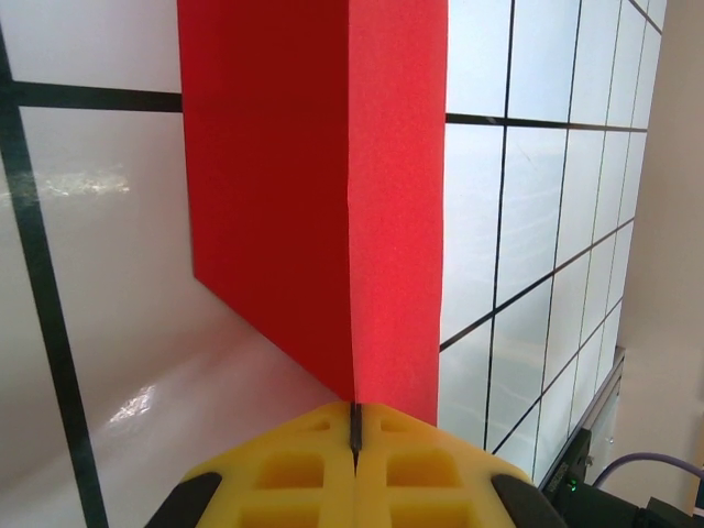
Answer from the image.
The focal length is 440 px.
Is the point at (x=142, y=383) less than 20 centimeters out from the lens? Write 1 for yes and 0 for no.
1
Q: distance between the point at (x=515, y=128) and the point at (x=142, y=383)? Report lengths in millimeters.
~206 millimeters
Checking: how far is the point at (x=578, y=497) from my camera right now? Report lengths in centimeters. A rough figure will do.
39 centimeters from the camera.
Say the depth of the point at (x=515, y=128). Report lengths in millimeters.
Roughly 222 millimeters.
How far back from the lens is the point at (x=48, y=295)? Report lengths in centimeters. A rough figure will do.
8 centimeters.
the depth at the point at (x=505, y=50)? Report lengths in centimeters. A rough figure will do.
20 centimeters from the camera.
